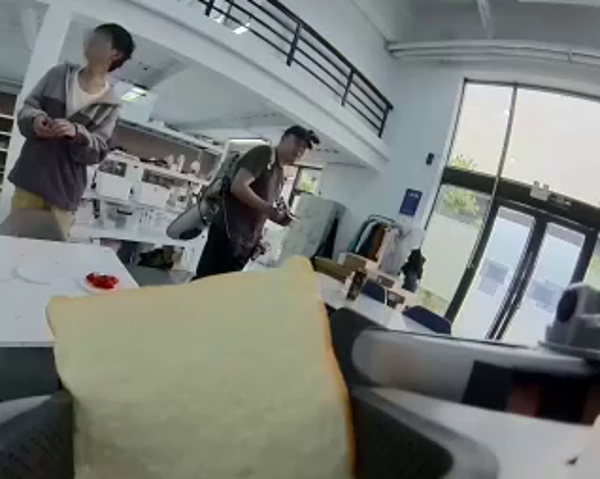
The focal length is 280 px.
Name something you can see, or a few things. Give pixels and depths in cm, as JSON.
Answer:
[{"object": "plate", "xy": [42, 270], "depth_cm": 61.8}, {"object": "slice", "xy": [206, 447], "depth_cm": 7.8}]

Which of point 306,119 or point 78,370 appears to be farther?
point 306,119

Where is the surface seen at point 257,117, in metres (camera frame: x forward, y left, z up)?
(4.443, 0.611, 1.979)

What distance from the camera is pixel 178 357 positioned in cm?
8.4

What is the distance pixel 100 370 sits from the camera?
0.243 ft

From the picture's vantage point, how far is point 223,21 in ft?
8.907

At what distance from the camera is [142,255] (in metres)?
2.988

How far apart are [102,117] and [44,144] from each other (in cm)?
31.9

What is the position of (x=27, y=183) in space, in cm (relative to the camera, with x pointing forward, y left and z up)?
(93.2, 124.8, 29.4)

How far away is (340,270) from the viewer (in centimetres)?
390.1

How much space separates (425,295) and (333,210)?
211.8cm

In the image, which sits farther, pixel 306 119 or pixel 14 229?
pixel 306 119

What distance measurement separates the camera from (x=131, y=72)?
11.053ft

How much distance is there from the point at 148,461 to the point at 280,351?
2.37 inches

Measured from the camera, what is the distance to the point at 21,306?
1.451 feet

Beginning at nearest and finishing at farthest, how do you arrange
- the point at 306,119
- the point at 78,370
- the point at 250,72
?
the point at 78,370, the point at 250,72, the point at 306,119

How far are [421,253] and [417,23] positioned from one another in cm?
413.3

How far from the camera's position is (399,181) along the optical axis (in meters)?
5.040
